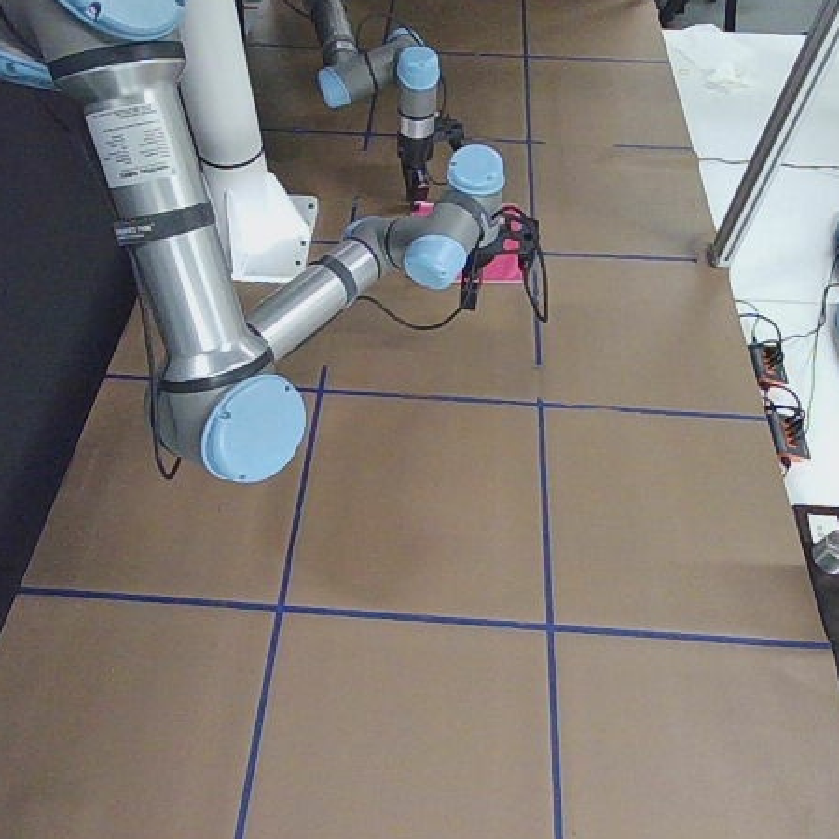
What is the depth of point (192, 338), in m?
0.675
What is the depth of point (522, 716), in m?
0.936
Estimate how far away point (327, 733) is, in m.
0.925
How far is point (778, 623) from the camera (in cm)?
100.7
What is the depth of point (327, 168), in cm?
163.1
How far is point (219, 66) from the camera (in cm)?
112.0
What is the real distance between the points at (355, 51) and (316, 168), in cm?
31.5
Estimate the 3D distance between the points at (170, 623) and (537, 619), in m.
0.538
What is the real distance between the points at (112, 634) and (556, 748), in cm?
64.5
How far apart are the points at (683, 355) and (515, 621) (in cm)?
62.5
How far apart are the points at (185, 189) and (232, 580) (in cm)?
62.2
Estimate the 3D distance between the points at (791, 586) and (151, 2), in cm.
109.5
